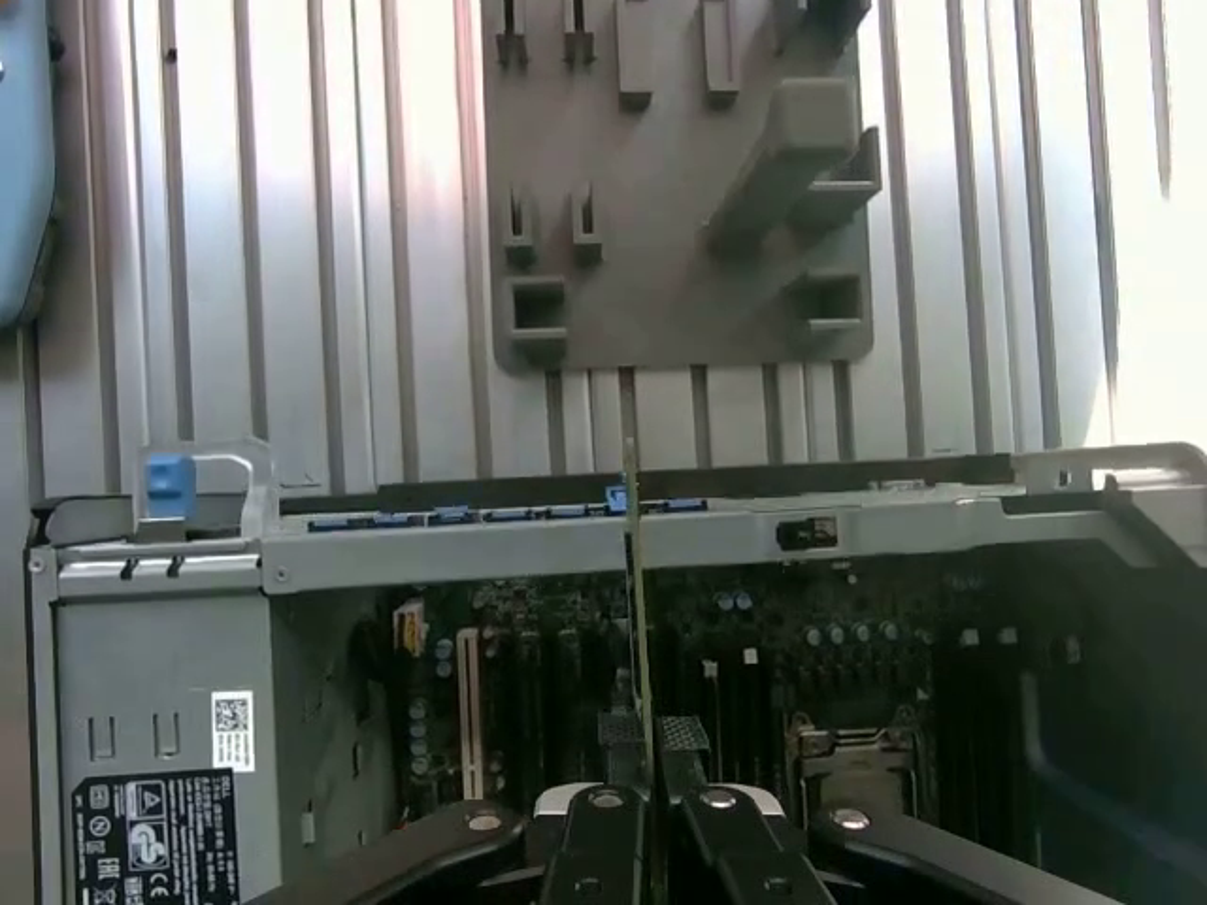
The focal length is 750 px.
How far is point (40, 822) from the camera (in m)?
0.231
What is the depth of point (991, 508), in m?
0.258
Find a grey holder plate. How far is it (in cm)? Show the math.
Location: (655, 136)
Endpoints: (491, 186), (877, 176)
Span in pixels = sqrt((877 - 491)^2 + (186 - 176)^2) = 386 px
True span ≈ 20.0 cm
Distance from the camera = focal length * true span / span in pixels = 750 * 20.0 / 386 = 38.9 cm
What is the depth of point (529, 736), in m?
0.382
